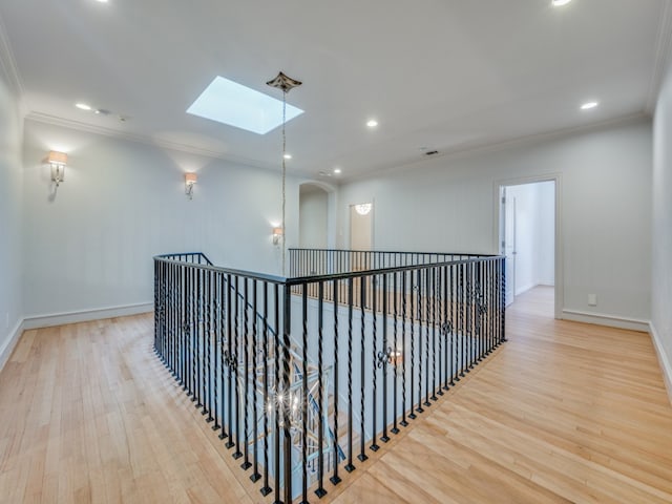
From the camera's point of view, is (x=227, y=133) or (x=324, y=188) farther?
(x=324, y=188)

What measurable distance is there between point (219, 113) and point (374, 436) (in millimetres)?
4165

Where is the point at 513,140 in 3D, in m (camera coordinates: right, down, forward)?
(2.78, -1.75, 4.48)

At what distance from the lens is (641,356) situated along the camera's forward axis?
283 cm

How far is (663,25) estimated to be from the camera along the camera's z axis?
2129 millimetres

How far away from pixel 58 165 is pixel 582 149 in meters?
7.18

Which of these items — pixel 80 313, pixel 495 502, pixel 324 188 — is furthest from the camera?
pixel 324 188

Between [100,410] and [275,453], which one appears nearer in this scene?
[275,453]

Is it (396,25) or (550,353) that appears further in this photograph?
(550,353)

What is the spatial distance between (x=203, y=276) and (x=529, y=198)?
24.7 ft

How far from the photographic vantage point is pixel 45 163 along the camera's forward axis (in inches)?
150

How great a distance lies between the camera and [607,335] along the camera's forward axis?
11.4 feet

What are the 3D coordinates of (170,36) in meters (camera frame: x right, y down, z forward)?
(-1.31, -1.71, 2.27)

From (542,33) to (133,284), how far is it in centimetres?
573

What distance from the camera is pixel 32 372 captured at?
2.53m

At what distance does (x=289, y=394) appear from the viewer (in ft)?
4.40

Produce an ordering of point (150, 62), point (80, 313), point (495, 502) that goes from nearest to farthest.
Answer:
point (495, 502)
point (150, 62)
point (80, 313)

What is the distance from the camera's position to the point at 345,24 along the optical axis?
7.02 feet

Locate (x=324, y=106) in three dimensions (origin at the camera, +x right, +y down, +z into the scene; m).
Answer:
(-0.13, -1.75, 3.45)

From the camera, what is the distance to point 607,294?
3.83m

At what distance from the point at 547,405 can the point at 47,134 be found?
245 inches

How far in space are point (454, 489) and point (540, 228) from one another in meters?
8.30

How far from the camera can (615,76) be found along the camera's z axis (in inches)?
110
